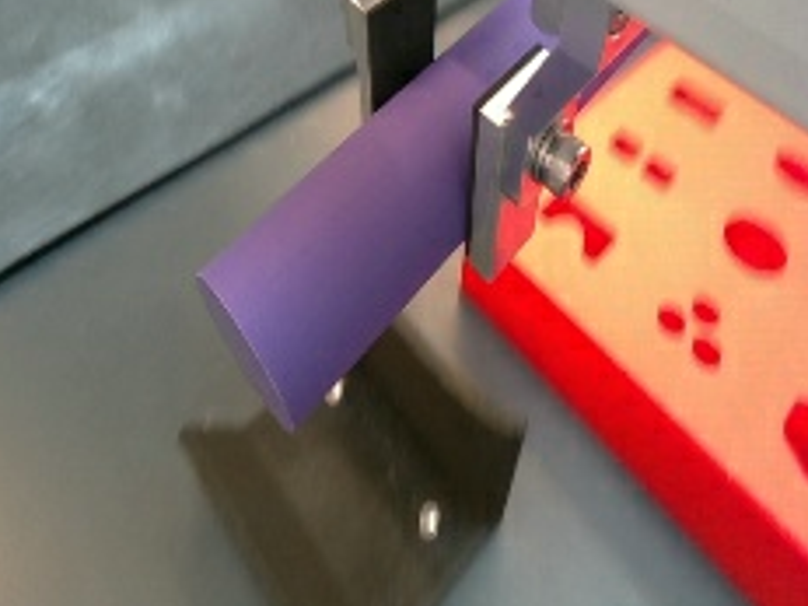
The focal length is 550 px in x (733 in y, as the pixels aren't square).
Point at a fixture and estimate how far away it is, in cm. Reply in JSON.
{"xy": [348, 534], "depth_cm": 26.6}
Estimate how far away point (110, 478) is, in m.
0.283
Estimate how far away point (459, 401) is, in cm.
24.6
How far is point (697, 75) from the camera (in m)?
0.392
